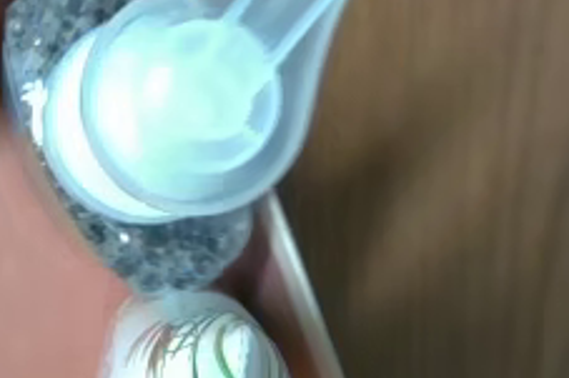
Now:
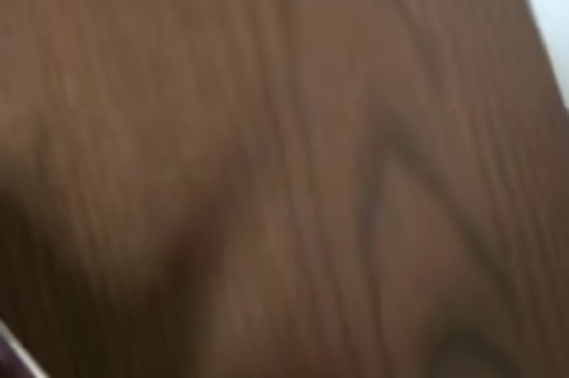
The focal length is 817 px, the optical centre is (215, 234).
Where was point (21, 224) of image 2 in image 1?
hidden
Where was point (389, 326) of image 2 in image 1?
[550, 297]
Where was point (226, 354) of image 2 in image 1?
[394, 273]
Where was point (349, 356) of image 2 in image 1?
[504, 313]
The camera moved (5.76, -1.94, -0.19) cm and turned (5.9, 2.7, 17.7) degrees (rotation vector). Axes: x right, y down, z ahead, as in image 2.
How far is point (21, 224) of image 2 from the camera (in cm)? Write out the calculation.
Match in image 1: hidden, so can't triangulate
Estimated depth ≈ 30.4 cm
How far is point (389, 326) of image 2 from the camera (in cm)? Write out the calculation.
Match in image 1: (550, 297)
Lens distortion: small
With the camera's turn undone = (550, 297) rotated by (-5.9, -2.7, -17.7) degrees = (524, 281)
Shift in x = 524 - 389 = 135 px
Pixels from centre = 524 - 215 = 309 px
Depth = (focal length * move right - pixels from centre * move ahead) / shift = (817 * 5.76 - 309 * (-0.19)) / 135 = (4705.92 - (-58.71)) / 135 = 4764.63 / 135 = 35.3 cm
